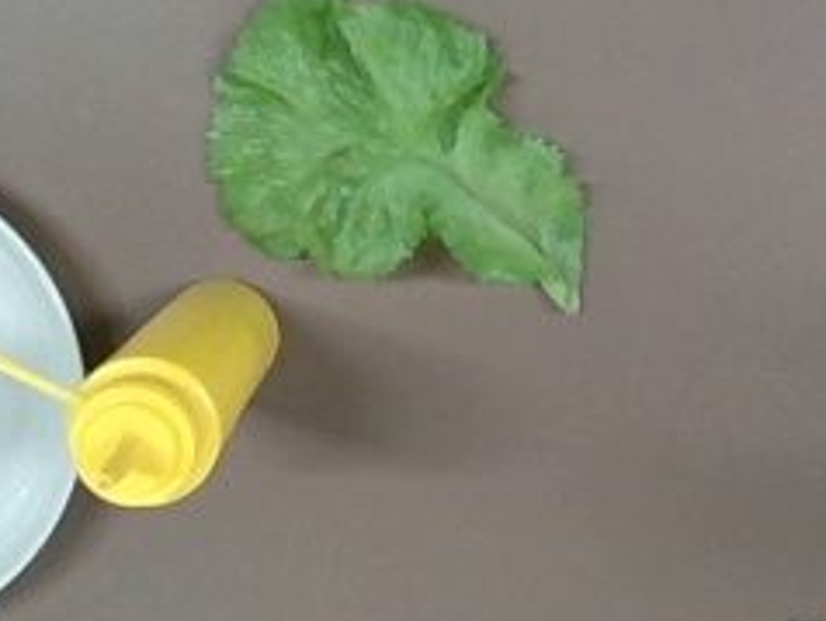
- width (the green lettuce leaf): 0.14 metres
